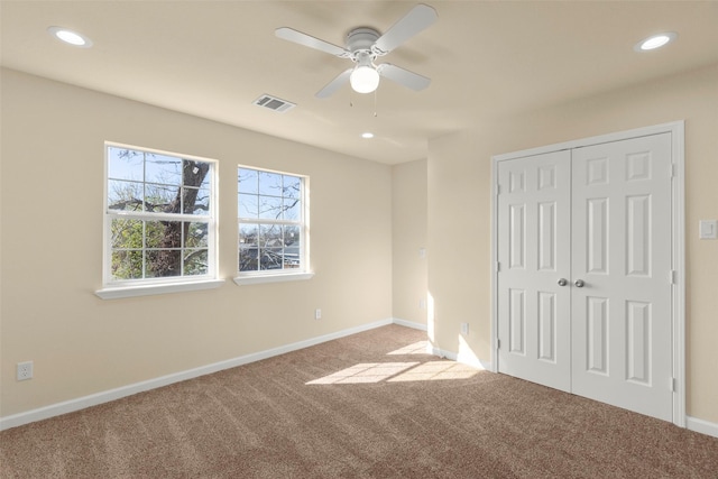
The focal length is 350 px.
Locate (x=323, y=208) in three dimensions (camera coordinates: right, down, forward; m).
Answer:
(-0.46, -0.41, 4.58)

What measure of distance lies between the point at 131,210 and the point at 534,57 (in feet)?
11.1

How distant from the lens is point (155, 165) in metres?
3.25

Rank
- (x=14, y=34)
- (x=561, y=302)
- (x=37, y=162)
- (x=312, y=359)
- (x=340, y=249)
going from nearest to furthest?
1. (x=14, y=34)
2. (x=37, y=162)
3. (x=561, y=302)
4. (x=312, y=359)
5. (x=340, y=249)

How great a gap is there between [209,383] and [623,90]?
4.27 metres

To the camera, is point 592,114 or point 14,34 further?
point 592,114

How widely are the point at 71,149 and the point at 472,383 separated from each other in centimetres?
388

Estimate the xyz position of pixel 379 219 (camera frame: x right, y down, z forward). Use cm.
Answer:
(32, -31, 537)

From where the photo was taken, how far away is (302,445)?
228 cm

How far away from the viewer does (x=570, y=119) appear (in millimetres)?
2988

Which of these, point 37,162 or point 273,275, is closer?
point 37,162

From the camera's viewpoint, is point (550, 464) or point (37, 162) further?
point (37, 162)

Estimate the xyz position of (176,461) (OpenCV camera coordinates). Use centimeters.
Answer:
(-110, 134, 212)

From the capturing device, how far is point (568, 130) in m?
3.00

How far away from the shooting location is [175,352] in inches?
129

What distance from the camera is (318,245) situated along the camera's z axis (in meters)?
4.52

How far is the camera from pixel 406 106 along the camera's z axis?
122 inches

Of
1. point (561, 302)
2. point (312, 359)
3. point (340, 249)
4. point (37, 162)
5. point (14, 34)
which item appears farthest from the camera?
point (340, 249)

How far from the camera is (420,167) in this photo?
5.21m

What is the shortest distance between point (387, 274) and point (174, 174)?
3289mm

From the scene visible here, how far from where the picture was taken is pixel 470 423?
2.53m

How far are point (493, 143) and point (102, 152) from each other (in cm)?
349

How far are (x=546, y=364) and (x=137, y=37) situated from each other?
3904 mm
